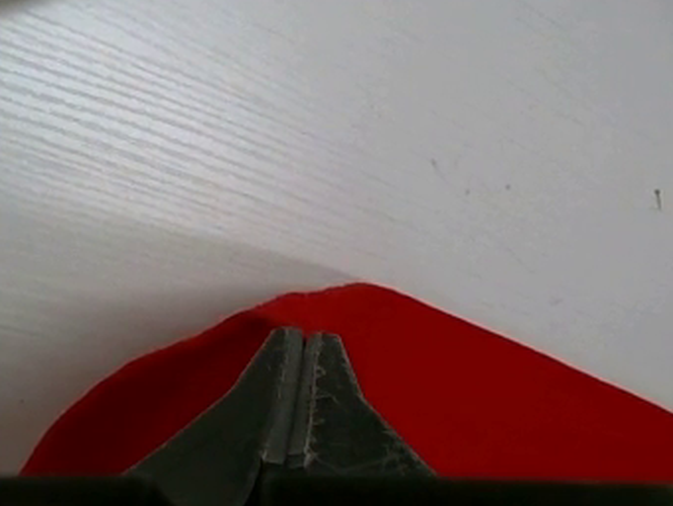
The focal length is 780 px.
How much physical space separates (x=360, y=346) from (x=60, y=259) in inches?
4.20

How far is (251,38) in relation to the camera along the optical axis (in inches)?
10.02

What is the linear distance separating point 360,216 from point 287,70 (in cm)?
5.7

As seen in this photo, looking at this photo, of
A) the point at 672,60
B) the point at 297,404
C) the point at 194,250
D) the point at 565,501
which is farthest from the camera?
the point at 672,60

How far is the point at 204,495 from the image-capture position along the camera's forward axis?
7.2cm

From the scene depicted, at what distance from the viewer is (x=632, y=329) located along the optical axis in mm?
347

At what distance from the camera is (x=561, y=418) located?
1.061 ft

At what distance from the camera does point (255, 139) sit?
0.845 ft

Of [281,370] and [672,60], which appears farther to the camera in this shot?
[672,60]

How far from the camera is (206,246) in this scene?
252mm

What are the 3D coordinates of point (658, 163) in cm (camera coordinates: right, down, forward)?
(14.4, -4.0, 34.8)

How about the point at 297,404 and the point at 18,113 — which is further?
the point at 18,113

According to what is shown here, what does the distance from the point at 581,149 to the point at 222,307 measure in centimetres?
16.9

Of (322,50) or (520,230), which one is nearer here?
(322,50)

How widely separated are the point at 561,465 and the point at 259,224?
6.70 inches

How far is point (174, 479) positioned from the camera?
0.257ft

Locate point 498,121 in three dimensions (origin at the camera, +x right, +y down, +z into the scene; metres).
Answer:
(0.063, -0.051, 0.304)

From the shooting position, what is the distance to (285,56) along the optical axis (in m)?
0.26

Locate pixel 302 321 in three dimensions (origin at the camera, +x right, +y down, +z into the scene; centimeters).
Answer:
(-1.1, 2.3, 26.2)

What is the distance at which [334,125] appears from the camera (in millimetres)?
271

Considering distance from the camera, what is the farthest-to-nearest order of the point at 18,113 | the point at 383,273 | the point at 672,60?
the point at 672,60 → the point at 383,273 → the point at 18,113

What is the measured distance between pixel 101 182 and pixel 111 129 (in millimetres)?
16

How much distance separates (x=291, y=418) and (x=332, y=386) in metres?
0.01
